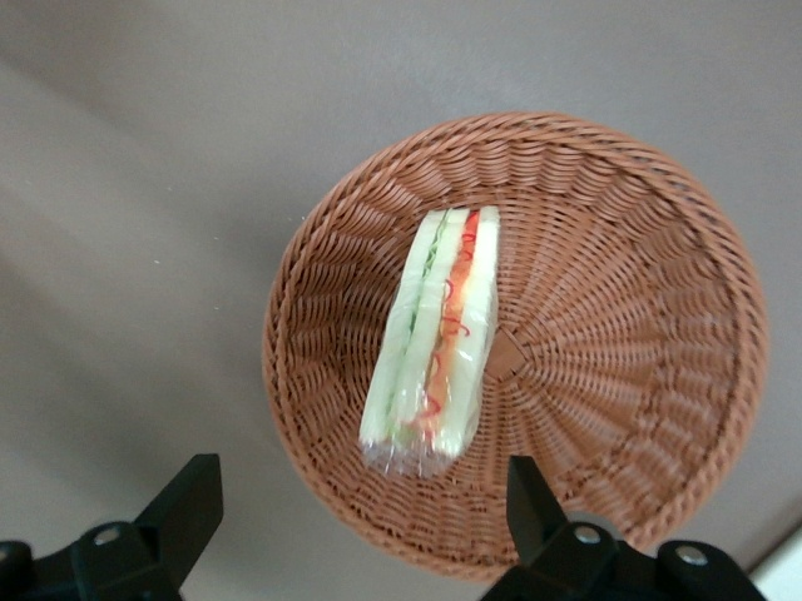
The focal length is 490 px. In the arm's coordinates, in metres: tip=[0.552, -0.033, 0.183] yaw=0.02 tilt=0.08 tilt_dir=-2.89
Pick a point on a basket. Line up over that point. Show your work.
Basket: pixel (625, 326)
Spot straight below the gripper: (388, 391)
Offset right in the picture ≈ 0.145 m
Offset up in the picture ≈ 0.010 m
Picture right, in the arm's axes = (cos(yaw), sin(yaw)) = (cos(0.02), sin(0.02)) = (1.000, 0.020)
Picture up, in the arm's axes = (-sin(yaw), cos(yaw)) = (-0.020, 1.000)
Move = offset right × picture right + offset up × picture up = 0.145 × (1.000, 0.020) + 0.010 × (-0.020, 1.000) = (0.145, 0.013) m
Target = tip + move = (0.552, -0.033) + (0.145, 0.013) = (0.697, -0.020) m
Distance to move = √(0.145² + 0.013²) = 0.146 m
Lined up before moving (within 0.02 m)? 0.146 ≥ 0.02, so no
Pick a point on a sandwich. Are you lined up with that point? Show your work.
Sandwich: pixel (437, 333)
Spot straight below the gripper: (388, 391)
Offset right in the picture ≈ 0.022 m
Offset up in the picture ≈ 0.024 m
Picture right, in the arm's axes = (cos(yaw), sin(yaw)) = (cos(0.02), sin(0.02)) = (1.000, 0.020)
Picture up, in the arm's axes = (-sin(yaw), cos(yaw)) = (-0.020, 1.000)
Move = offset right × picture right + offset up × picture up = 0.022 × (1.000, 0.020) + 0.024 × (-0.020, 1.000) = (0.022, 0.024) m
Target = tip + move = (0.552, -0.033) + (0.022, 0.024) = (0.574, -0.009) m
Distance to move = √(0.022² + 0.024²) = 0.033 m
Lined up (within 0.02 m)? 0.033 ≥ 0.02, so no
